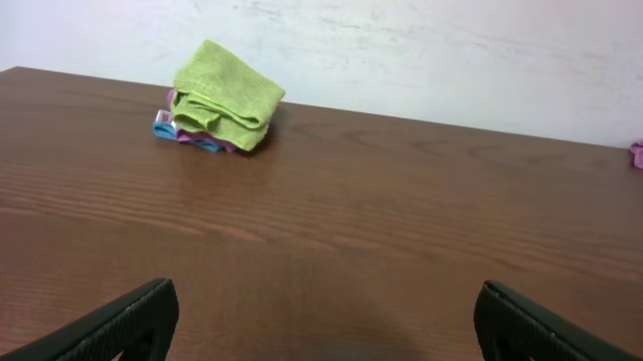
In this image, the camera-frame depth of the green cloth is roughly 406 millimetres.
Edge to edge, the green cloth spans 131 millimetres.
